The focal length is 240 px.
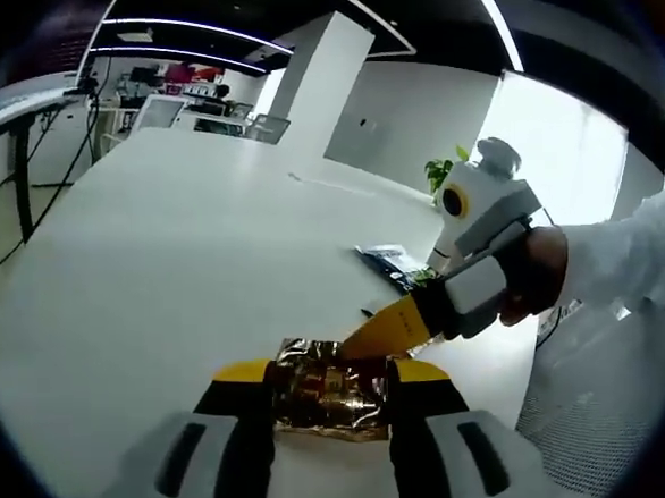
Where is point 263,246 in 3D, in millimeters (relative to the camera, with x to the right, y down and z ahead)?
(-68, -2, 233)

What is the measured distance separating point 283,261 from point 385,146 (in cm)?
325.6

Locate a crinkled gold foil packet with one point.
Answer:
(331,387)

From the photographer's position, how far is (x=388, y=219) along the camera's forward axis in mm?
510

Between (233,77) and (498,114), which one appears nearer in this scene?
(498,114)

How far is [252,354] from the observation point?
125 mm

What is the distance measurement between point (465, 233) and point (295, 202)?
0.282 metres

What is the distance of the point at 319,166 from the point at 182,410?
86.4 centimetres

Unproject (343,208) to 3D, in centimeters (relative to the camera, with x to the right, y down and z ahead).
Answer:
(2.1, -7.8, 45.4)

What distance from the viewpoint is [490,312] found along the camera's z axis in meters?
0.115

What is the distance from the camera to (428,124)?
257.7 centimetres

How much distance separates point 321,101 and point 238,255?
3.055 m

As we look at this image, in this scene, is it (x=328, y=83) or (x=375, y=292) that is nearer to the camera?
(x=375, y=292)

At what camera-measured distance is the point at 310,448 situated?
86 mm

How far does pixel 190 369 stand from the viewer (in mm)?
98

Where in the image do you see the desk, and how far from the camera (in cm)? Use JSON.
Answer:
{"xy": [179, 241], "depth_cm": 18.6}

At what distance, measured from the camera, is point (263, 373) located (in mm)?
91

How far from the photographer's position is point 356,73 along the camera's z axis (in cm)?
258.3

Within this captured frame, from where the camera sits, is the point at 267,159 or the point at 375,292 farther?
the point at 267,159
